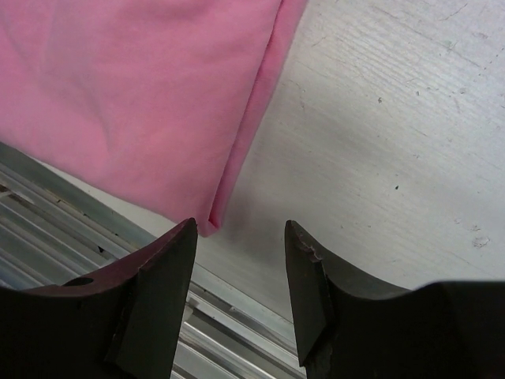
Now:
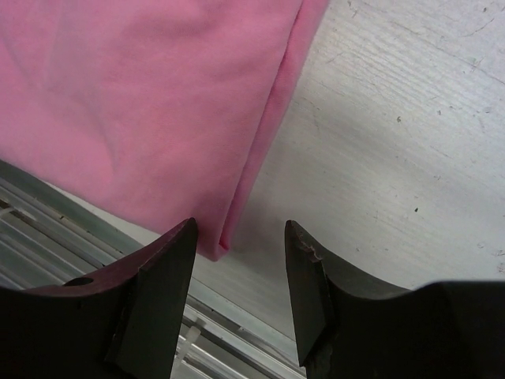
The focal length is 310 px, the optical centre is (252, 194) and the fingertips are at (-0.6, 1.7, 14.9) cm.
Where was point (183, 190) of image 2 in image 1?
[175, 168]
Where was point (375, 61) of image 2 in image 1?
[357, 44]
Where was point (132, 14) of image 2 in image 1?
out of view
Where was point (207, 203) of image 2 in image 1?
[197, 181]
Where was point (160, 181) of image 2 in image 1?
[152, 159]
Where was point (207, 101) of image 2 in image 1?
[198, 81]
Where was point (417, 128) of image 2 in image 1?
[396, 108]
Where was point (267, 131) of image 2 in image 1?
[255, 111]
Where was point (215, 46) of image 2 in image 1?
[205, 29]
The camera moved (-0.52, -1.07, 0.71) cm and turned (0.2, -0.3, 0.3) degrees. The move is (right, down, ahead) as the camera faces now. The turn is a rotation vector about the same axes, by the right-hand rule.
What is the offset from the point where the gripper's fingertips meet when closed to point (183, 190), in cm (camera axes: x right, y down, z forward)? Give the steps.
In image 1: (175, 168)
Lens distortion: small
With the camera's turn undone = (175, 168) rotated by (-0.2, 0.3, -0.3) degrees = (177, 170)
Parallax in y = 170 - 190 = -20 px
Pixels from centre = 170 - 194 = -24 px
Depth = (focal length × move down - pixels from centre × move ahead) / parallax = (310 × (-1.07) - (-24) × 0.71) / (-20) = (-331.7 - (-17.04)) / (-20) = -314.66 / (-20) = 15.7 cm
Right of the camera = (x - centre x) × depth / focal length = (183 - 252) × 15.7 / 310 = -3.5 cm
Down from the camera = (y - centre y) × depth / focal length = (190 - 194) × 15.7 / 310 = -0.2 cm
From the fingertips = (right, down, depth) - fingertips = (-3.5, -0.2, 15.7) - (-0.6, 1.7, 14.9) = (-2.9, -1.9, 0.8) cm
Between the fingers? no
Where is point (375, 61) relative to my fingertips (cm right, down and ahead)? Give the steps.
In image 1: (357, 44)
Lens distortion: small
With the camera's turn undone = (357, 44) rotated by (-0.2, 0.3, -0.3) degrees = (358, 45)
Parallax in x = 358 - 375 = -17 px
Pixels from centre = 358 - 252 = 106 px
Depth = (focal length × move right - pixels from centre × move ahead) / parallax = (310 × (-0.52) - 106 × 0.71) / (-17) = (-161.2 - 75.26) / (-17) = -236.46 / (-17) = 13.9 cm
Right of the camera = (x - centre x) × depth / focal length = (375 - 252) × 13.9 / 310 = 5.5 cm
Down from the camera = (y - centre y) × depth / focal length = (61 - 194) × 13.9 / 310 = -6.0 cm
From the fingertips = (right, down, depth) - fingertips = (5.5, -6.0, 13.9) - (-0.6, 1.7, 14.9) = (6.1, -7.7, -1.0) cm
Between the fingers? no
